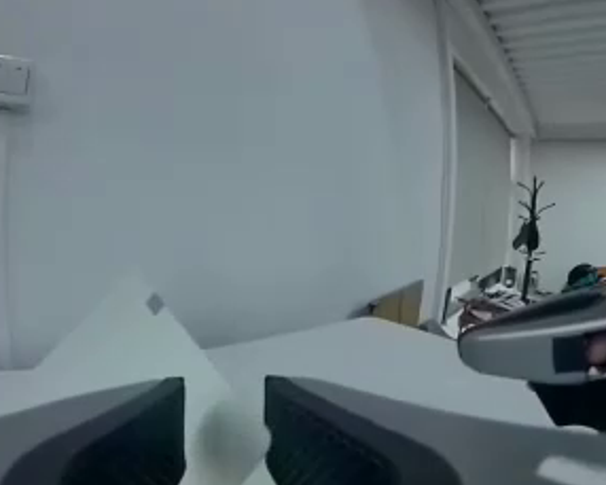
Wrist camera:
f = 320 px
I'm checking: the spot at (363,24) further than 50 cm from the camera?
yes
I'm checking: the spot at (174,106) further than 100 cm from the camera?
no
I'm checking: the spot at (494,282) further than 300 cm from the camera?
yes
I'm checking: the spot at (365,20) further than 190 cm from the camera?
no
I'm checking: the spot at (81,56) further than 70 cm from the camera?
no
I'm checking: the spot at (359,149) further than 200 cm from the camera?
no
